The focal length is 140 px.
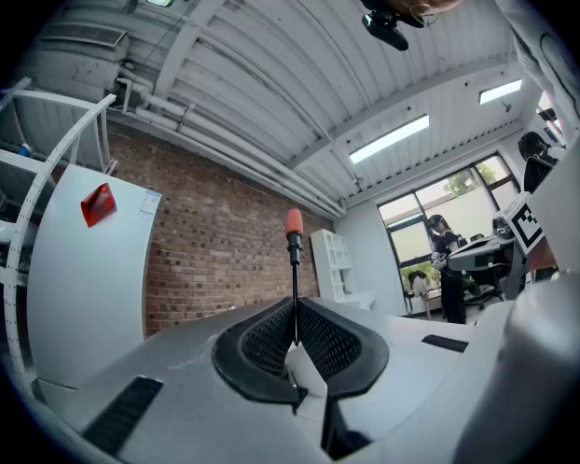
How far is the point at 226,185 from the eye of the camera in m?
1.513

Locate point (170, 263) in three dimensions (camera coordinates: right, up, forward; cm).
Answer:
(-92.5, -25.0, 89.2)

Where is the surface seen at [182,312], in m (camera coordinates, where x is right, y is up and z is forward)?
(-0.813, -0.611, 0.838)

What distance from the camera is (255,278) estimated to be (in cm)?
142.4

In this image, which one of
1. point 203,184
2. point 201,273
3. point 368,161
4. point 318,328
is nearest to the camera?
point 318,328

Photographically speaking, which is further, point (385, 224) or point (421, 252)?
point (385, 224)

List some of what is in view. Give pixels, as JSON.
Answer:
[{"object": "screwdriver", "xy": [294, 262]}]

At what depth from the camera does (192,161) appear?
49.45 inches

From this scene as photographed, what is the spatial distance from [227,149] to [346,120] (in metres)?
1.524

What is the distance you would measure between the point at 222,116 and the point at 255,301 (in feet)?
6.855

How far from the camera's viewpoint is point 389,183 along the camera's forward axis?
8.511 feet

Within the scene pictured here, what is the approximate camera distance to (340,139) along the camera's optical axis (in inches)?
60.97

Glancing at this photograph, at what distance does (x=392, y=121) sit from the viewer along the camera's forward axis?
1.407 meters

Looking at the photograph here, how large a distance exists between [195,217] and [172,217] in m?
0.208

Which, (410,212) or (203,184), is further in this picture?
(410,212)

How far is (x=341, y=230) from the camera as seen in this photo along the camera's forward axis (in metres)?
3.260

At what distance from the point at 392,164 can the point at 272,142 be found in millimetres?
2313

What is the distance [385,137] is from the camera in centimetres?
130.8
